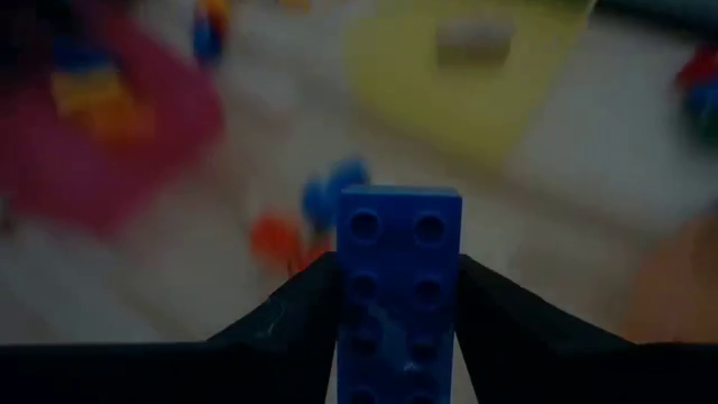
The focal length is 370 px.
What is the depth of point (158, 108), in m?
0.393
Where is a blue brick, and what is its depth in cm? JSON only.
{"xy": [397, 222], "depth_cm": 9.2}
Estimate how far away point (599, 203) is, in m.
0.319
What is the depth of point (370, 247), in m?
0.094
